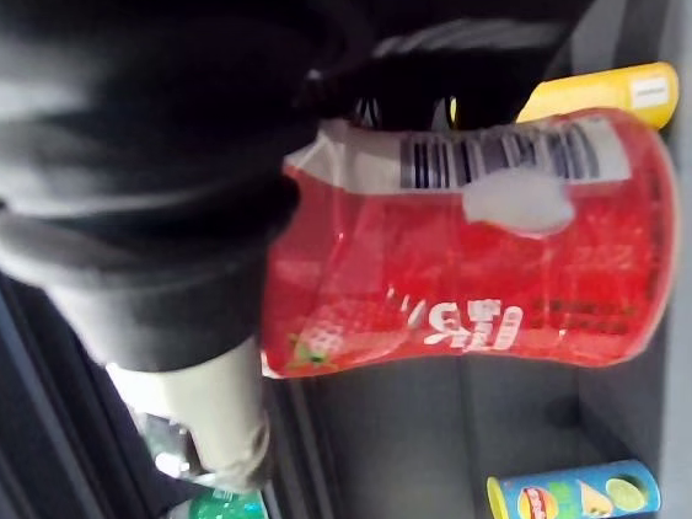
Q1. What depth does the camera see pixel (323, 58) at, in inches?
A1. 2.4in

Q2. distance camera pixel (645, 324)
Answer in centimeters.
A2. 8.9cm

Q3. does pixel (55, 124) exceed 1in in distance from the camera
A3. yes

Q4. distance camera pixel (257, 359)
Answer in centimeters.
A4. 7.9cm

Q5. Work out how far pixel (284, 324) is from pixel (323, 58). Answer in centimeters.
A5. 5.5cm

